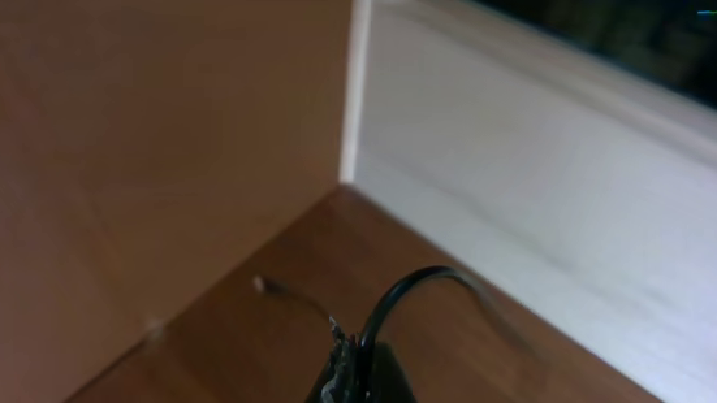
Is the spot at [370, 351] more in the foreground than the spot at [283, 91]? True or false? Answer: true
How far away from the viewer does the spot at [635, 164] sit? Answer: ~0.466 m
Camera-to-spot at [270, 321] range? Answer: ~0.639 m
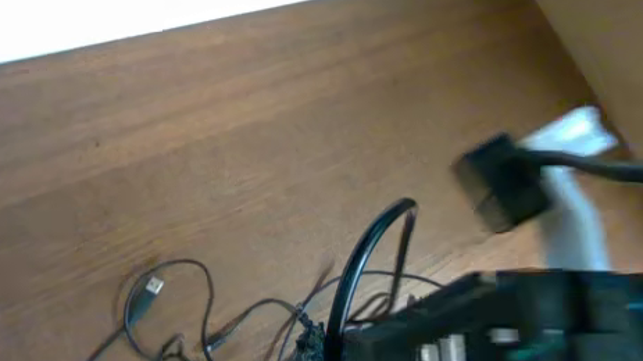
Is the spot at [306, 218] more in the foreground than the spot at [107, 289]? True or false? Answer: false
How far away from the viewer does the spot at [207, 67] sit? Answer: ~0.572 m
Camera-to-spot at [293, 72] range? Answer: ~0.616 m
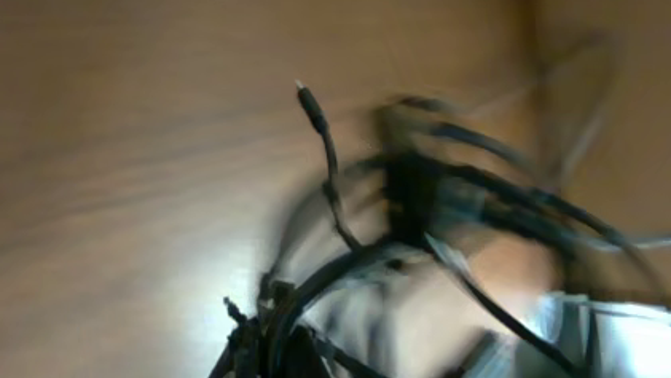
Is the spot at [432, 118] more in the foreground than the spot at [192, 34]? True or false? Answer: false
How far away from the viewer does the spot at [188, 227] sit? Answer: ~0.350 m
Camera-to-spot at [351, 37] range? Answer: ~0.494 m
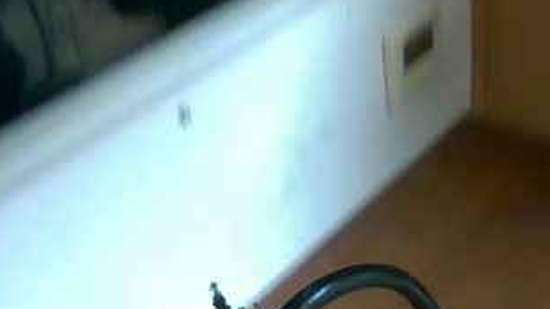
Is the spot at [254, 115] more in the foreground than the spot at [20, 286]? True or false? Answer: false
How far away from the viewer does the spot at [397, 74] sit? Answer: ~0.907 m
Camera-to-spot at [406, 129] range? Answer: ~0.982 m
